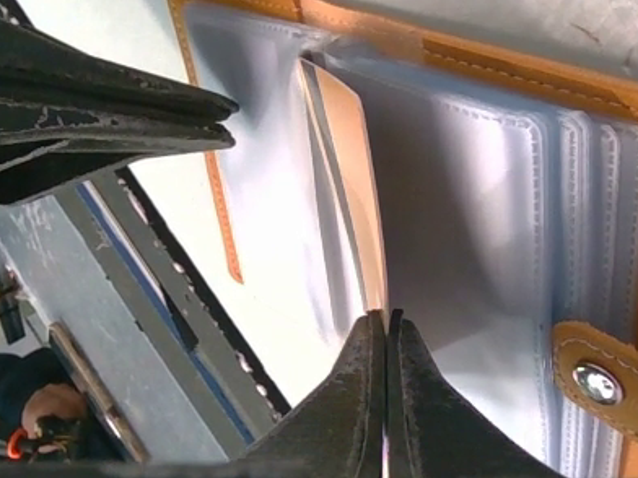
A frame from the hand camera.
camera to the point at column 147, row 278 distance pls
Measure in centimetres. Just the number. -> 37.9
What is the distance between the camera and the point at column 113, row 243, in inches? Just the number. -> 15.3
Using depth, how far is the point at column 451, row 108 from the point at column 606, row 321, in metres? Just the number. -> 0.045
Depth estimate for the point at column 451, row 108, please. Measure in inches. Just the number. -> 4.5
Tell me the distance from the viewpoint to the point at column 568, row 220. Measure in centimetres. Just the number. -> 10.8
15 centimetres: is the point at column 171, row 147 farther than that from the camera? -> yes
